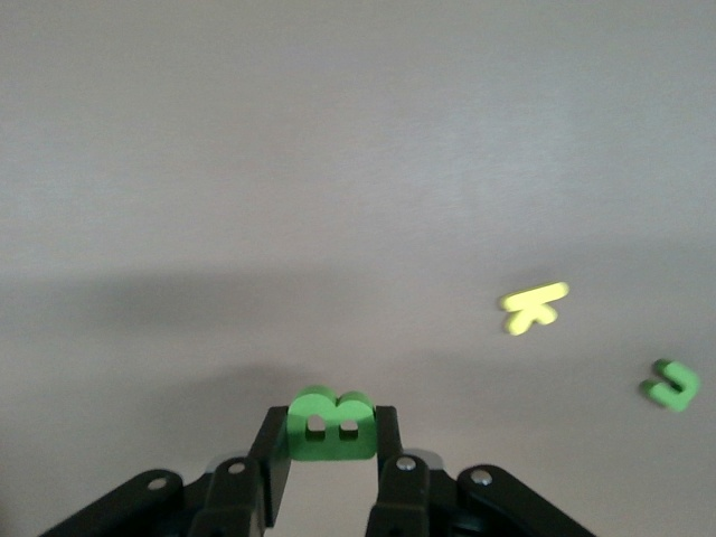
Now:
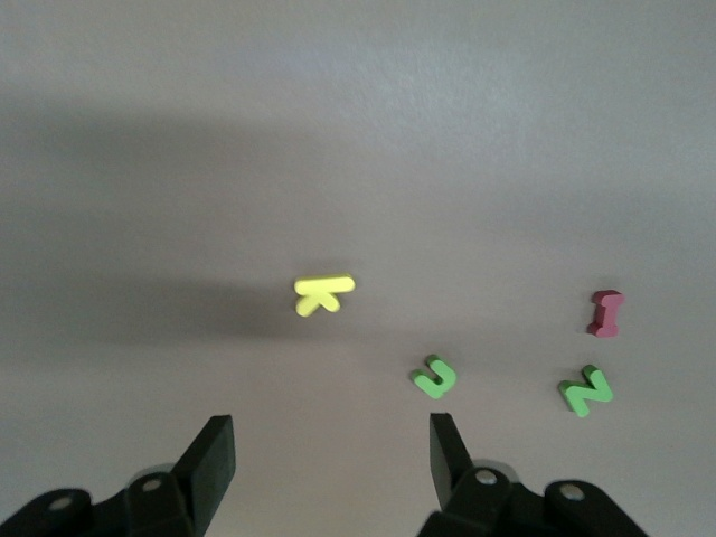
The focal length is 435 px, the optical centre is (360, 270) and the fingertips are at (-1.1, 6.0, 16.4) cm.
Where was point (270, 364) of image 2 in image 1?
[487, 397]
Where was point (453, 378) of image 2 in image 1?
[696, 381]
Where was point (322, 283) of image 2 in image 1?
[532, 294]
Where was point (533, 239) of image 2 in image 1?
out of view
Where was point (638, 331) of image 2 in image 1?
out of view
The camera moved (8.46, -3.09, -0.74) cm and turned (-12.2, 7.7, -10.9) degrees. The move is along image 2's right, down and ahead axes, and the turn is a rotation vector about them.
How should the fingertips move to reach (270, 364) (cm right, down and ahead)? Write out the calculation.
In image 1: (487, 397)
Lens distortion: small
With the camera's turn undone = (487, 397) rotated by (12.2, -7.7, 10.9) degrees = (406, 314)
Parallax in x = 406 − 270 = 136 px
Pixels from centre = 406 − 360 = 46 px
Depth = (focal length × move right − pixels from centre × move ahead) ÷ parallax = (435 × 8.46 − 46 × (-0.74)) ÷ 136 = (3680.1 − (-34.04)) ÷ 136 = 3714.14 ÷ 136 = 27.3 cm
Right of the camera = (x − centre x) × depth ÷ focal length = (270 − 360) × 27.3 ÷ 435 = -5.6 cm
Down from the camera = (y − centre y) × depth ÷ focal length = (364 − 270) × 27.3 ÷ 435 = 5.9 cm
Offset = (right, down, depth) − fingertips = (-5.6, 5.9, 27.3) − (-1.1, 6.0, 16.4) = (-4.5, -0.1, 10.9) cm
Between the fingers? no
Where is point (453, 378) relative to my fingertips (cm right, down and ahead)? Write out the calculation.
In image 1: (696, 381)
Lens distortion: small
With the camera's turn undone = (696, 381) rotated by (12.2, -7.7, 10.9) degrees = (585, 330)
Parallax in x = 585 − 453 = 132 px
Pixels from centre = 585 − 360 = 225 px
Depth = (focal length × move right − pixels from centre × move ahead) ÷ parallax = (435 × 8.46 − 225 × (-0.74)) ÷ 132 = (3680.1 − (-166.5)) ÷ 132 = 3846.6 ÷ 132 = 29.1 cm
Right of the camera = (x − centre x) × depth ÷ focal length = (453 − 360) × 29.1 ÷ 435 = 6.2 cm
Down from the camera = (y − centre y) × depth ÷ focal length = (378 − 270) × 29.1 ÷ 435 = 7.2 cm
Offset = (right, down, depth) − fingertips = (6.2, 7.2, 29.1) − (-1.1, 6.0, 16.4) = (7.3, 1.2, 12.7) cm
Between the fingers? no
